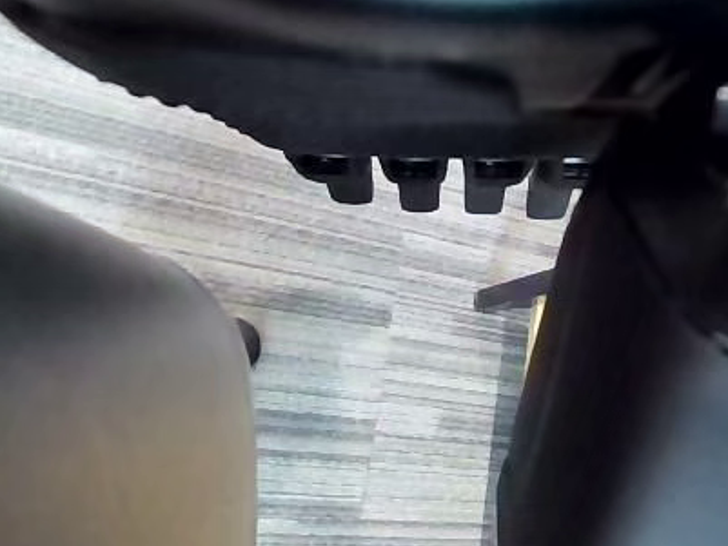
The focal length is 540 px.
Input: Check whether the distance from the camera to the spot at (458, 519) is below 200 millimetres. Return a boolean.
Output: false
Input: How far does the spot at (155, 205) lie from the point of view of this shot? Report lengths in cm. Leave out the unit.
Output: 54
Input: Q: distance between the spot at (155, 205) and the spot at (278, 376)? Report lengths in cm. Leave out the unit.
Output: 19
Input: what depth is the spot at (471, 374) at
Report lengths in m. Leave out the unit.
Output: 0.58
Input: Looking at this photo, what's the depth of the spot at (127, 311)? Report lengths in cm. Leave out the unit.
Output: 12
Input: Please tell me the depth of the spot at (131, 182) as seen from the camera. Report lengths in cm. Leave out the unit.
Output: 53
